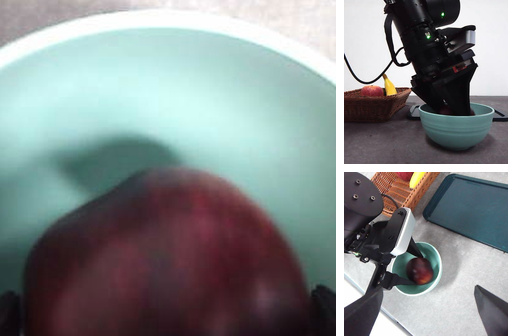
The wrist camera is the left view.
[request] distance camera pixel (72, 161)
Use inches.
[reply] Roughly 5.8 in.
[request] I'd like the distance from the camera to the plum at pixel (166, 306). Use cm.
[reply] Roughly 9.8 cm.
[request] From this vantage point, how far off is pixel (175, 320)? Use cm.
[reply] Roughly 9.8 cm.
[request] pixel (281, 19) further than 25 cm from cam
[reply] No.
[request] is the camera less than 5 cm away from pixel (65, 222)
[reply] No.
